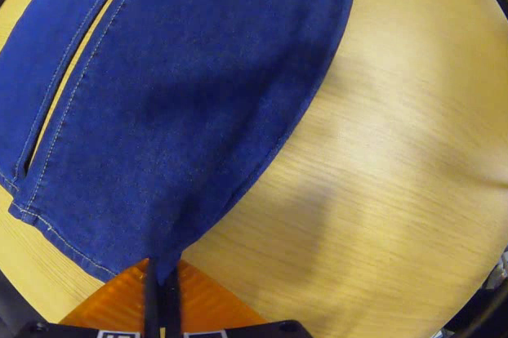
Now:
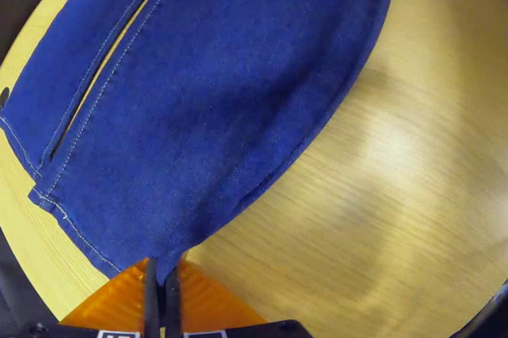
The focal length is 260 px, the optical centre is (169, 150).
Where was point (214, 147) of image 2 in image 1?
[191, 143]
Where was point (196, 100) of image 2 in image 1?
[168, 100]
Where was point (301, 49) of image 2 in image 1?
[267, 43]
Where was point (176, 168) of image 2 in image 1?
[156, 168]
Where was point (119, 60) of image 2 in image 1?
[85, 65]
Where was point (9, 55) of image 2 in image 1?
out of view
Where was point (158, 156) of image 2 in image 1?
[136, 157]
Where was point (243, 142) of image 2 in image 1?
[219, 136]
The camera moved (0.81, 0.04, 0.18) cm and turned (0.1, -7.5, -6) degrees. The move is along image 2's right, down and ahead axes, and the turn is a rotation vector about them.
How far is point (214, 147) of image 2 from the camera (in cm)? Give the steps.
In image 1: (191, 143)
Lens distortion: small
With the camera's turn undone = (191, 143) rotated by (-0.1, 7.5, 6) degrees = (226, 148)
Disparity in x = 226 - 214 = 12 px
Pixels from centre = 226 - 169 = 57 px
Depth = (focal length × move right - pixels from centre × move ahead) / disparity = (260 × 0.81 - 57 × 0.18) / 12 = (210.6 - 10.26) / 12 = 200.34 / 12 = 16.7 cm
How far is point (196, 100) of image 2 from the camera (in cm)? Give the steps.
In image 1: (168, 100)
Lens distortion: too large to triangulate
Depth ≈ 17.2 cm
